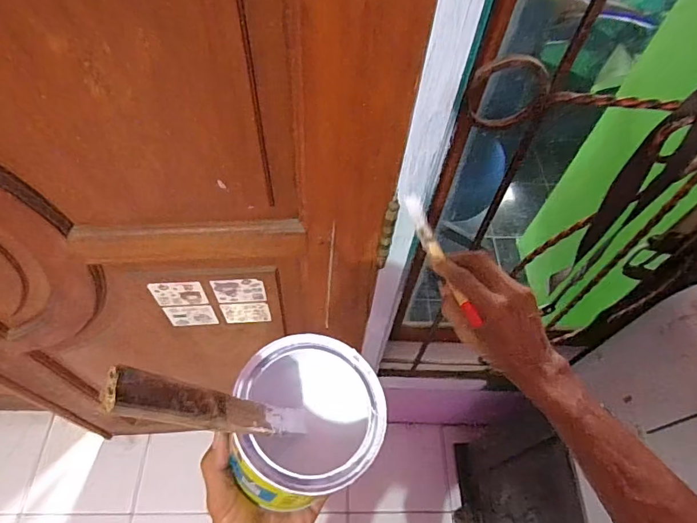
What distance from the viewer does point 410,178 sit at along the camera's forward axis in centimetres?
50.9

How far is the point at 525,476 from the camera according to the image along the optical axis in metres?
0.897

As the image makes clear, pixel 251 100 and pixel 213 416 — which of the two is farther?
pixel 251 100

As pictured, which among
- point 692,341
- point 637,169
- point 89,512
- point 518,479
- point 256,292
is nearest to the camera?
point 692,341

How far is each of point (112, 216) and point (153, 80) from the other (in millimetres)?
207

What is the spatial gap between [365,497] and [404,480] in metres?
0.126

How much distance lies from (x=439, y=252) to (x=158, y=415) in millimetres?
345

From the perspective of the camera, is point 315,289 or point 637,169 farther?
point 315,289

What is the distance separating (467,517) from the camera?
45.66 inches

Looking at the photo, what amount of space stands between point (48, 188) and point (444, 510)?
4.303ft

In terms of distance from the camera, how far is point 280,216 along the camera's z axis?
0.553 meters

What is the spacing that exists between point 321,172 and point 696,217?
1.589ft

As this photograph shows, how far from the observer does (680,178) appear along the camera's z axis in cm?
52.4

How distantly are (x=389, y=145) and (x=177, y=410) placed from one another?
32.8cm

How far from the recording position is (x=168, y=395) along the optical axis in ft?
0.749

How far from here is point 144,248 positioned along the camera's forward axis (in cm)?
59.1

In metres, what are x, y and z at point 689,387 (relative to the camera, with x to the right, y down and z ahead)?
(0.343, 0.127, 0.460)

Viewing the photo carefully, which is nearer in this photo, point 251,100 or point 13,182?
point 251,100

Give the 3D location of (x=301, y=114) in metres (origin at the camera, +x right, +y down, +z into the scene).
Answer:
(-0.044, -0.138, 0.430)

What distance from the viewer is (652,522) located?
354mm

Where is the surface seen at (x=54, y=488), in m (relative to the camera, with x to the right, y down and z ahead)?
(-0.829, 0.640, 1.291)

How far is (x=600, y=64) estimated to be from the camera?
2042 millimetres

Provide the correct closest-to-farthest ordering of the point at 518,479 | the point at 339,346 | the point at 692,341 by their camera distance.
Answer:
1. the point at 339,346
2. the point at 692,341
3. the point at 518,479
